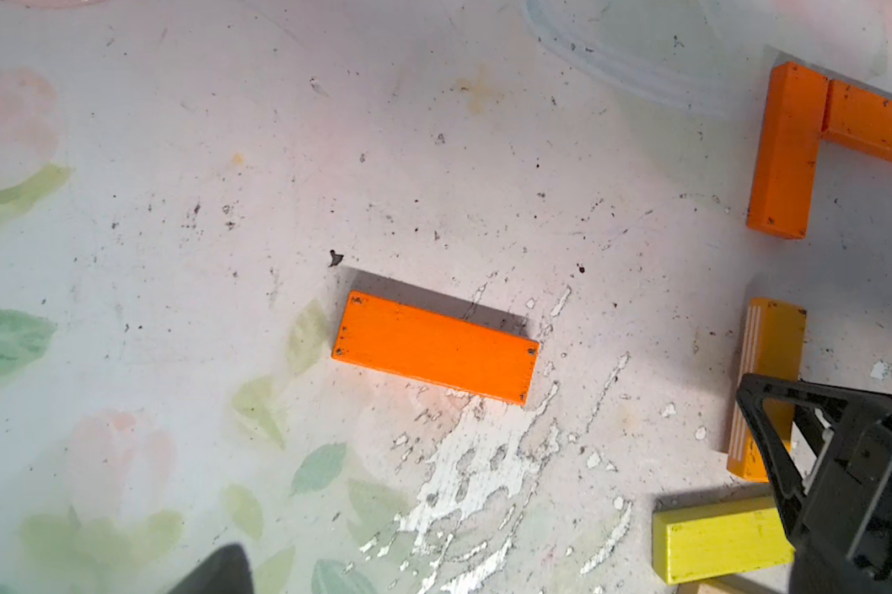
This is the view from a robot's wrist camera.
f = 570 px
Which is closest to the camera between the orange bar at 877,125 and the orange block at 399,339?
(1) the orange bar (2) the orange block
(2)
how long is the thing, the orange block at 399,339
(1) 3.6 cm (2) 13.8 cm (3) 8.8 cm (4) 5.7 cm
(3)
